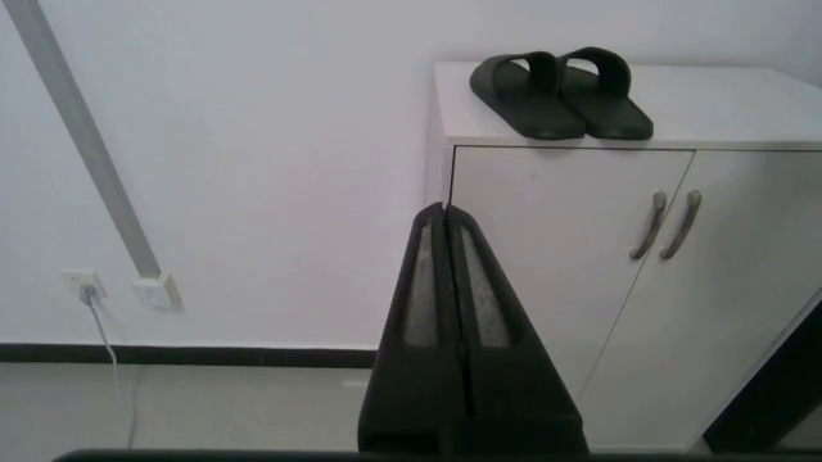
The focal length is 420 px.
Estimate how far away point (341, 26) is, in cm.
51.2
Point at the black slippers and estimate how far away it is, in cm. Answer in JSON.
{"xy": [563, 94], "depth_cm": 39.2}
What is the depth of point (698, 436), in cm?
65.7
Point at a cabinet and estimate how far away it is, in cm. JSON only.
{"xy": [552, 244], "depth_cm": 41.0}
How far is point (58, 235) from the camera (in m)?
0.682
